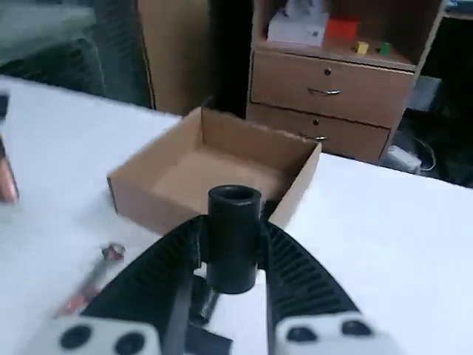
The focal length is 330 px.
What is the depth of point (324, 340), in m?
0.07
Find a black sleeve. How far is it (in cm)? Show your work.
Location: (234, 214)
Opposite edges: (234, 294), (236, 185)
Size in pixels = sqrt((236 - 234)^2 + (294 - 185)^2) = 109 px
Actual size: about 4.2 cm
Distance from the camera = focal length * actual size / size in pixels = 330 * 4.2 / 109 = 12.7 cm
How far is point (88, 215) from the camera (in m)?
0.32
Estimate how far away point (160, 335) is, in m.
0.08
